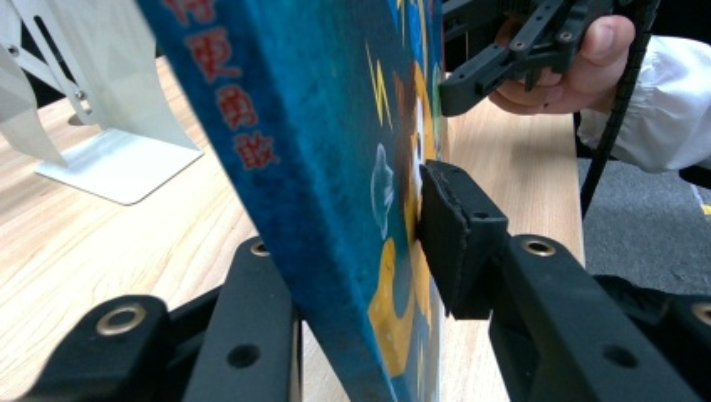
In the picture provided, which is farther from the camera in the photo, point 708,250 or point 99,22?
point 708,250

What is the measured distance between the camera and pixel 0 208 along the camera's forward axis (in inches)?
11.69

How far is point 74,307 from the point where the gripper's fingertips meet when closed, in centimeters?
22.0

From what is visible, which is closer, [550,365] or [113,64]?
[550,365]

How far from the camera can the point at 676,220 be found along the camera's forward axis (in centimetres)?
121.2

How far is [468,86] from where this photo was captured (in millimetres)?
196

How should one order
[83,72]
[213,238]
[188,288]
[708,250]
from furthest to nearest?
[708,250], [83,72], [213,238], [188,288]

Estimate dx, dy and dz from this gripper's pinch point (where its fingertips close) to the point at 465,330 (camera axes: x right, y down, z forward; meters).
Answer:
(0.051, 0.070, 0.090)

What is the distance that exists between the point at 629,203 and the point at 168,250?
1.508 meters

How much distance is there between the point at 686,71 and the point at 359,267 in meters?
0.336

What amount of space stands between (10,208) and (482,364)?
14.70 inches

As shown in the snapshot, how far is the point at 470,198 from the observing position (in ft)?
0.280

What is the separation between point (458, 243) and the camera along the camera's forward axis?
0.261 ft

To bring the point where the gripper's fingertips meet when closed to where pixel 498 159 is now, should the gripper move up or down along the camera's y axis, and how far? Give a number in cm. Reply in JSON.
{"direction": "up", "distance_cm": 3.9}

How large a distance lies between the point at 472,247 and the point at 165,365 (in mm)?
62

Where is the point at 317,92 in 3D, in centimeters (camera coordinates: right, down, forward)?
(-0.5, -1.4, 4.6)

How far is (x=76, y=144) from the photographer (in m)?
0.369

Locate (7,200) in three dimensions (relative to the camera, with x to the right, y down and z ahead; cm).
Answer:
(-29.3, -0.1, 30.5)

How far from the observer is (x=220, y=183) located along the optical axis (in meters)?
0.314

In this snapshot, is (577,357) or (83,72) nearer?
(577,357)

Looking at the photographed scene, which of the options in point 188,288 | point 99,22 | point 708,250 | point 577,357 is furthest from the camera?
point 708,250

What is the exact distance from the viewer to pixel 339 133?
52 mm

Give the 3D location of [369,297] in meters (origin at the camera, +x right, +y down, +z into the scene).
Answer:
(0.002, 0.017, 0.063)

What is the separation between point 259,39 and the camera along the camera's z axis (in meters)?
0.035

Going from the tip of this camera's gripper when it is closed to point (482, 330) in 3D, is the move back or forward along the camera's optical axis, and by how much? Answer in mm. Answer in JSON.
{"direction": "forward", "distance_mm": 89}

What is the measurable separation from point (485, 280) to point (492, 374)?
127 millimetres

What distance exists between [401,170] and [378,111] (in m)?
0.021
